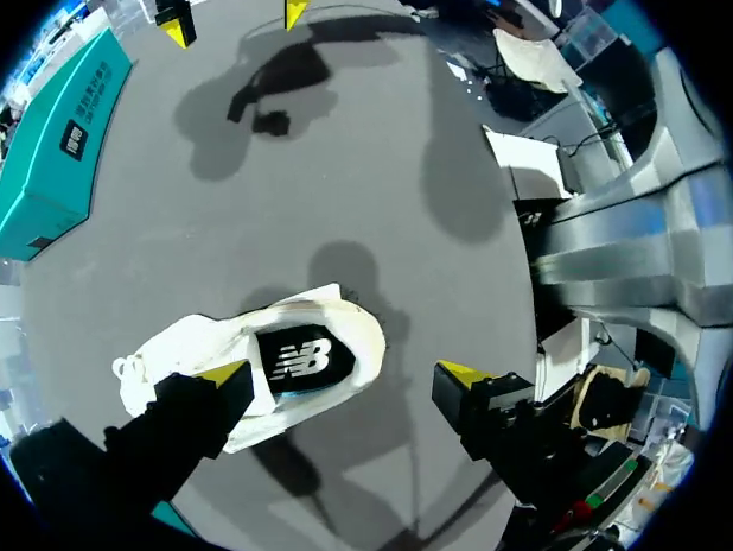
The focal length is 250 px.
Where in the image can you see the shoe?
(326, 329)

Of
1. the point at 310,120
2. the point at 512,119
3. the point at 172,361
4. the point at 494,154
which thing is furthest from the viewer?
the point at 512,119

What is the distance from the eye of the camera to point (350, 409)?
9.69 inches

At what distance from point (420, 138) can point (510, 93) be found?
6.458 feet

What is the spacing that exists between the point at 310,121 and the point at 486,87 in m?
1.854

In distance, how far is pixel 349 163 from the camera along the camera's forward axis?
26.3 cm

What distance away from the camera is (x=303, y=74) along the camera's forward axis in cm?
26.0

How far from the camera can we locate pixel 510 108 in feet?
4.355

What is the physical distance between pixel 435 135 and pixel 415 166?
2.59 inches

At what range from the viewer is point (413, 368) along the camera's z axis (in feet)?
0.862

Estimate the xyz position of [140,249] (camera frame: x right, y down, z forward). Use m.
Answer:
(-0.265, -0.030, 0.205)

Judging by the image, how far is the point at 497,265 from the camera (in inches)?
11.59

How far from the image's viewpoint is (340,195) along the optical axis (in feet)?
0.850

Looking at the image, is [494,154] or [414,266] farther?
[494,154]

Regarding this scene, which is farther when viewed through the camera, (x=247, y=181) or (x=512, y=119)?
(x=512, y=119)

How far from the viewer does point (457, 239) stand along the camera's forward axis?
0.931 ft

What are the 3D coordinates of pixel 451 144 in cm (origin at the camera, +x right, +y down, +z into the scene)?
(11.7, -17.7, 29.4)

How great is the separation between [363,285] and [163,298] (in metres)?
0.227
